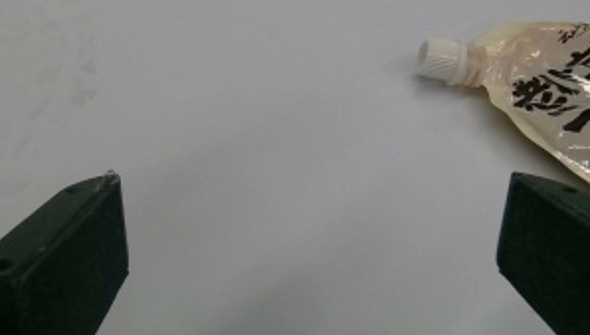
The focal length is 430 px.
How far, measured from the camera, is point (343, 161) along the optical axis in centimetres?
18.3

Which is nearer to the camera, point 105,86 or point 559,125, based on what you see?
point 559,125

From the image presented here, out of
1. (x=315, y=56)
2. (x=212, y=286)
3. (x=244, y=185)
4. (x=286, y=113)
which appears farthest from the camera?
(x=315, y=56)

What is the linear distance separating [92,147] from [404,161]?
0.453 ft

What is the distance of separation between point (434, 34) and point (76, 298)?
21.6cm

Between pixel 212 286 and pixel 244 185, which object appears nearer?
pixel 212 286

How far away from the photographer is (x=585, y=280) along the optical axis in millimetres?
77

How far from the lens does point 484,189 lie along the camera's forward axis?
0.17 m

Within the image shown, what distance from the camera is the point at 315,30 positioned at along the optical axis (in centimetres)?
23.6

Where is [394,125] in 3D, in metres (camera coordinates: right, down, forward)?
(0.044, -0.018, 0.194)

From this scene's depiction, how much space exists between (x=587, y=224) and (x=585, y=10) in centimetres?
21.6

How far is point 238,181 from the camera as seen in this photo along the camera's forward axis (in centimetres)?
17.7

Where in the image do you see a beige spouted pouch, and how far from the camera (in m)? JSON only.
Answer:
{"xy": [589, 119], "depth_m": 0.177}

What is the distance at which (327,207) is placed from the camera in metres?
0.17

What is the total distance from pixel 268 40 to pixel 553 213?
179 millimetres

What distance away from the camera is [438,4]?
0.25 m

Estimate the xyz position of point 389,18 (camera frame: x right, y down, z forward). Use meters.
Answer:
(0.051, -0.082, 0.240)

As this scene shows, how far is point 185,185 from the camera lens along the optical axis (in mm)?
177
